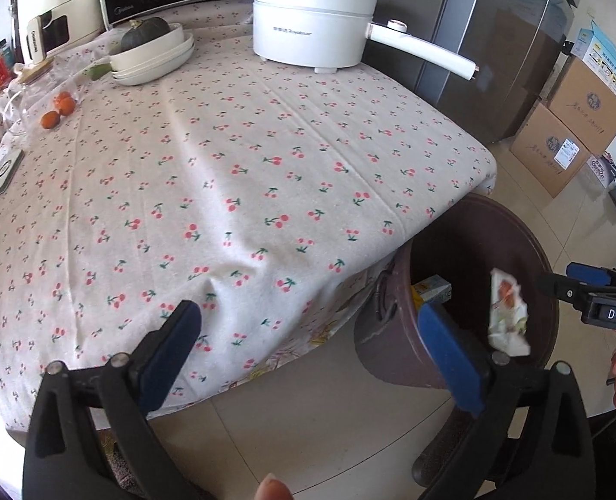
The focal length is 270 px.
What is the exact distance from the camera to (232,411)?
400mm

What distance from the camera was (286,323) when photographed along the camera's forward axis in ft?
0.647

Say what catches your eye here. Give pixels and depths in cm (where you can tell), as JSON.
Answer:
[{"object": "brown trash bin", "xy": [540, 260]}, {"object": "cherry tablecloth", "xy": [234, 165], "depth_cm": 23.6}, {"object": "pecan snack packet", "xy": [508, 316]}]

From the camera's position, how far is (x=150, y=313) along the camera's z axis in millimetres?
161

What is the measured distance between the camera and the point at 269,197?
0.220 meters

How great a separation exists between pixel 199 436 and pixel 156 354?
17.93 inches

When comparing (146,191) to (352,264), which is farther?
(146,191)

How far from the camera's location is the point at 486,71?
1.388 ft

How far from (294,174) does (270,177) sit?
0.022m

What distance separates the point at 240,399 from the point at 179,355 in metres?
0.405

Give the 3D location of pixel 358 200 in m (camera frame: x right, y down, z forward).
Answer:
(0.045, -0.043, 0.229)

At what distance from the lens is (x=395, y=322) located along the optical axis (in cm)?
26.0

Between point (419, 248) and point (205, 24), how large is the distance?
0.644 m

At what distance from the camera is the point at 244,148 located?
0.252 meters

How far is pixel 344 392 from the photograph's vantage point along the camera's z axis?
43.6 cm

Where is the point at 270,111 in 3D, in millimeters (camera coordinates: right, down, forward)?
(-47, -171, 296)

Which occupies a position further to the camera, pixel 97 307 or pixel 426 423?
pixel 426 423
